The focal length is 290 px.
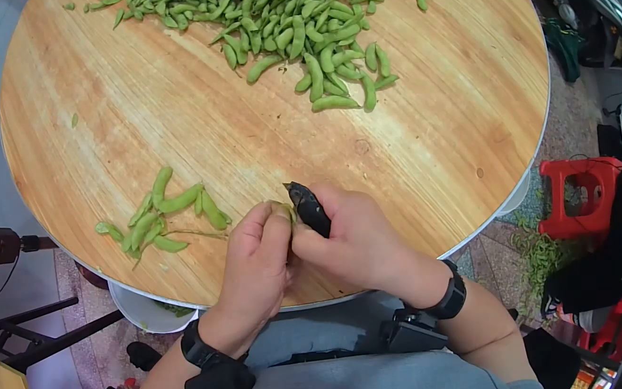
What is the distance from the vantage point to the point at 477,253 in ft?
3.652

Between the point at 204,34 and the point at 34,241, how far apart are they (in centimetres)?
83.5

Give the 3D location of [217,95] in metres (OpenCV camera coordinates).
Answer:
(-0.108, -0.117, 0.317)

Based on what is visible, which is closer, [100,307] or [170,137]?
[170,137]

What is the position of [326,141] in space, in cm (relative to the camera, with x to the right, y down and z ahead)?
(1.7, -5.9, 32.1)

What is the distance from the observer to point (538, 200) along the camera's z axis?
1.139m

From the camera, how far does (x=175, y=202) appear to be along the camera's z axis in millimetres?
294

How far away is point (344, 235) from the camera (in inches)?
8.62

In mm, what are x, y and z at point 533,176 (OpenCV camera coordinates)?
(1136, -94, 1150)

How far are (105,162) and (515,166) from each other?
558 mm

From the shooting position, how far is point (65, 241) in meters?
0.289

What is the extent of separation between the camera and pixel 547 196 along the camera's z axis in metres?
1.143

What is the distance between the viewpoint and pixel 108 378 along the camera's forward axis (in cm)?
97.7

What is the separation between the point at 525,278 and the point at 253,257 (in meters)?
1.452

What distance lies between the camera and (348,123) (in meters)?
0.325

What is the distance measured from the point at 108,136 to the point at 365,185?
1.071ft

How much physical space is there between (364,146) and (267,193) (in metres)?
0.121

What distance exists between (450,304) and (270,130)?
0.259 meters

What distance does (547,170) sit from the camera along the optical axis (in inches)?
44.11
